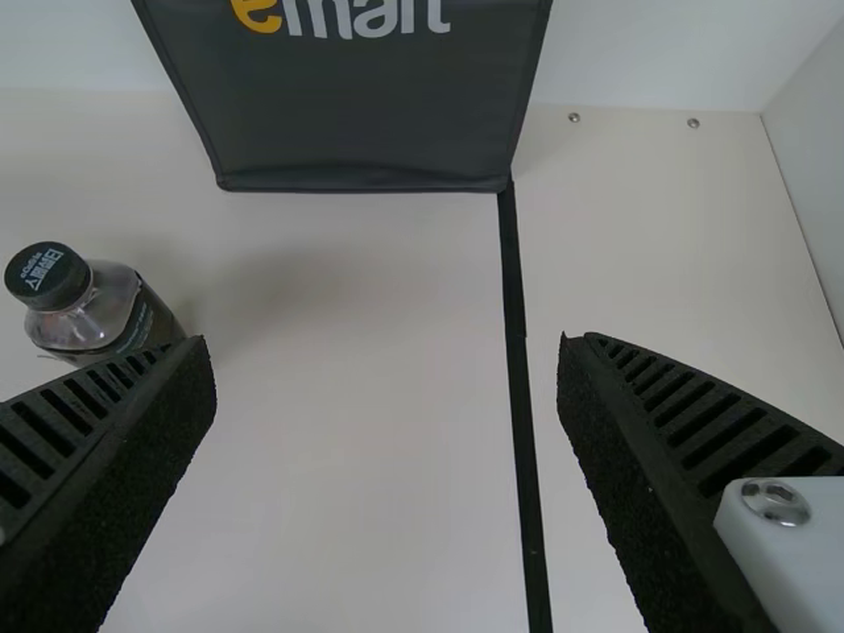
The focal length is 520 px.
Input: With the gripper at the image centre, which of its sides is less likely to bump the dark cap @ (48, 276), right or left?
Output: Right.
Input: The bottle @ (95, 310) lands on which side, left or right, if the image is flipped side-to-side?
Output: Right.
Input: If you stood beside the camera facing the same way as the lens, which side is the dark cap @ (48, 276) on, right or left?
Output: Left.
